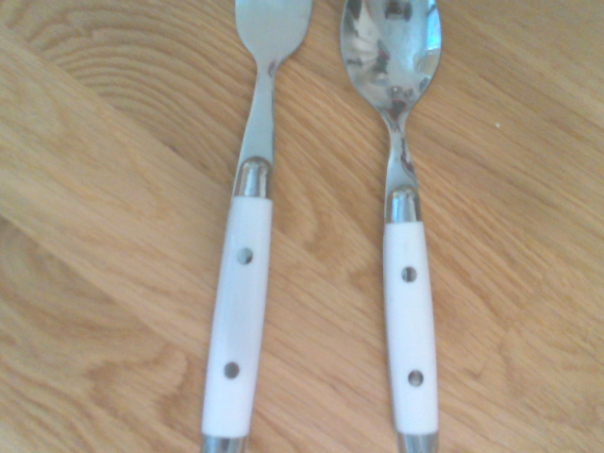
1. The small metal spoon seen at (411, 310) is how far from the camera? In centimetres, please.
I'd estimate 18.4 cm.
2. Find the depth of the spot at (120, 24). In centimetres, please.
About 20.2 cm.
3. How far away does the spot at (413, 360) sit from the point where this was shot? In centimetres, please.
Somewhere near 18.3 cm.
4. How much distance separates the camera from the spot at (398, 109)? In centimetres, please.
Somewhere near 19.8 cm.
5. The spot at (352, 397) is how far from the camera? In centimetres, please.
Maybe 19.4 cm.
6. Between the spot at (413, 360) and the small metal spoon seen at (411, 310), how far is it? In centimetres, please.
Looks like 1.6 cm.
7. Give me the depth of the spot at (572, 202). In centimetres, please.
Roughly 20.1 cm.
